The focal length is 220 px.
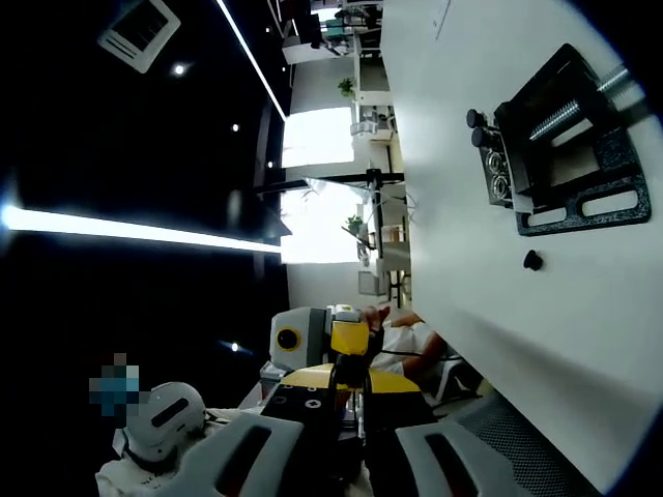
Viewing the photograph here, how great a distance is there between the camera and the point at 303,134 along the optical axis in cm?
450.2

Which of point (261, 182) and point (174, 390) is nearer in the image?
point (174, 390)

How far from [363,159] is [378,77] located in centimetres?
199.3

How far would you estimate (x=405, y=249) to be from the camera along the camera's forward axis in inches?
91.81

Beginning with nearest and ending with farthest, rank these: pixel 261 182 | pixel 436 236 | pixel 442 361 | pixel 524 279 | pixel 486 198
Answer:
pixel 524 279 → pixel 486 198 → pixel 436 236 → pixel 442 361 → pixel 261 182

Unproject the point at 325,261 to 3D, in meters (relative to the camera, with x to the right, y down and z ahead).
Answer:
(-0.355, -0.026, 4.686)

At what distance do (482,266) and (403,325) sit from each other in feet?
2.765

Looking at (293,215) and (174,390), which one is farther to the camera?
(293,215)

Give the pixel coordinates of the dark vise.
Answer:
[571,134]

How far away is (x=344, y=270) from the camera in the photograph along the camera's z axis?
15.244ft

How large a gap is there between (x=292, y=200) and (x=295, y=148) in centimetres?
132.5

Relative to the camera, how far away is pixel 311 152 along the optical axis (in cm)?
456.2

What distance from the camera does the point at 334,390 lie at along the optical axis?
80mm

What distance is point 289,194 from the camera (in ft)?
14.908

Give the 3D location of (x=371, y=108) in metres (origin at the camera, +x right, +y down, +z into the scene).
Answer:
(0.593, -3.173, 3.667)

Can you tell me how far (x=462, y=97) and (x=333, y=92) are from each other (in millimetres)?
5664

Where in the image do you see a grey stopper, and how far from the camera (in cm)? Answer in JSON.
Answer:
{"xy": [476, 119], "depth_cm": 13.1}

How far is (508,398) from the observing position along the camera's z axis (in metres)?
0.163

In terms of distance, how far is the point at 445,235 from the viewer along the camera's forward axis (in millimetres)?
393
